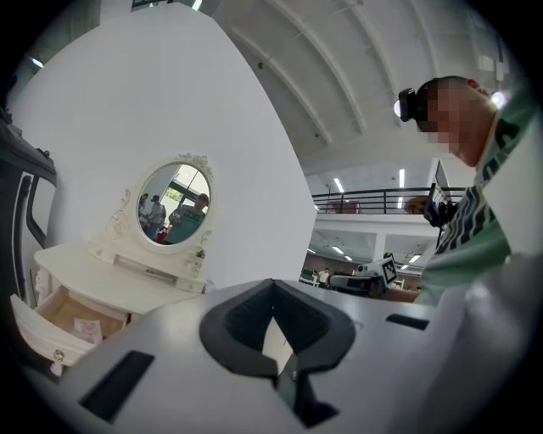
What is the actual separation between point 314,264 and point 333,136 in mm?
5825

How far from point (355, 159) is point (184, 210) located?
541.9 cm

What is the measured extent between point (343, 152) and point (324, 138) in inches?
35.72

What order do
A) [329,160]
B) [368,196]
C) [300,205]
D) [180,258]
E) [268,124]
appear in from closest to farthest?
[180,258], [268,124], [300,205], [368,196], [329,160]

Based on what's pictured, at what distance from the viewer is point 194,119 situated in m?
0.734

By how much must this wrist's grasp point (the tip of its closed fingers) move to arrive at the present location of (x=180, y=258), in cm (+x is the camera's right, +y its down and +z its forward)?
(-60.3, 21.9, 61.2)

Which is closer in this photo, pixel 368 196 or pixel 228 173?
pixel 228 173

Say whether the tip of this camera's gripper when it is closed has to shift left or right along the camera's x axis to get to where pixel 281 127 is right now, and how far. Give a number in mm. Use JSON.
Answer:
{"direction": "right", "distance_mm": 125}

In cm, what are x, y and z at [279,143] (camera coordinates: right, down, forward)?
(10.5, -85.6, 136.6)

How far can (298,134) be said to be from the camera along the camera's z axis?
15.376 feet

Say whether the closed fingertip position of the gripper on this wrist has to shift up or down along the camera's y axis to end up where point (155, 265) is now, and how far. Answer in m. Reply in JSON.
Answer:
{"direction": "down", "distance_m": 0.236}

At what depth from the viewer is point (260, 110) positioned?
1154 mm

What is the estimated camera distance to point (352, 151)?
406.8cm

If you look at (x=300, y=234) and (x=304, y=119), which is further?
(x=304, y=119)

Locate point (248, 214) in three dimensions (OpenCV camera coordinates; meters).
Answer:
(-0.191, -0.025, 1.079)

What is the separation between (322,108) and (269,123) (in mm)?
4043

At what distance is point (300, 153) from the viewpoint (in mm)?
5522

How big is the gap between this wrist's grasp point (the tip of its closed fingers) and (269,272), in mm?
1259

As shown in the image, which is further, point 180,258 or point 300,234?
point 300,234

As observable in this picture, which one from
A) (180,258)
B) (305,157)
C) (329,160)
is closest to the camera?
(180,258)

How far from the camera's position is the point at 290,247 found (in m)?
1.500

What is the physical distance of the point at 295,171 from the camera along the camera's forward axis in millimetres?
1576

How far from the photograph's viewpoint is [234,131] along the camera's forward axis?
0.966 metres

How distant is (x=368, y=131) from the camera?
11.364 ft

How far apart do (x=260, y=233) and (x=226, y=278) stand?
0.494 meters

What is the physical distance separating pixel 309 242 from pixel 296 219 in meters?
0.486

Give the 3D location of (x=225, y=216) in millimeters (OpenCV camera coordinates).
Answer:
(-343, -3, 939)
